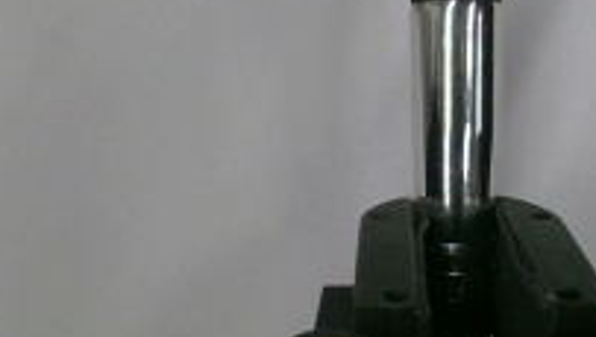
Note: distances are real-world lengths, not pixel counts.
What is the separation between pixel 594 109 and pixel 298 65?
0.215ft

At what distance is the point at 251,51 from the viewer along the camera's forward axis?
149mm

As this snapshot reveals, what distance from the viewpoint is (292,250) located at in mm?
139

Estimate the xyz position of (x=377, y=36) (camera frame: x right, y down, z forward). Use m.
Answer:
(0.018, -0.029, 0.143)

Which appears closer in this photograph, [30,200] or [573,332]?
[573,332]

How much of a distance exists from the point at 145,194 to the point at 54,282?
2.9 centimetres

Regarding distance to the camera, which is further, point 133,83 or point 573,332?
point 133,83

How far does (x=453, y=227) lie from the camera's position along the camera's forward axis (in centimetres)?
8.5

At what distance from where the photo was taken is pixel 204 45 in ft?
0.497

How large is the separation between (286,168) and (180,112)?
2.8cm

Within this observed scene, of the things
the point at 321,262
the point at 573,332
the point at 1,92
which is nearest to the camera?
the point at 573,332

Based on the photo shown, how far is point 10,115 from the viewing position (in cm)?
15.9

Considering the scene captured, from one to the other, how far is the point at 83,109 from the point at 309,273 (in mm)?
65

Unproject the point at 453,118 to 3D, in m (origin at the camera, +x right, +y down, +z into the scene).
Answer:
(0.021, -0.007, 0.085)

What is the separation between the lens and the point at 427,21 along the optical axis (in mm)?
85

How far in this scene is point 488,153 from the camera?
3.40 inches

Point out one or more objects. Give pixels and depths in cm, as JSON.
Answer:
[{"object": "makeup brush", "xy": [456, 42], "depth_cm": 8.4}]

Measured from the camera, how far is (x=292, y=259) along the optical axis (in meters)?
0.139
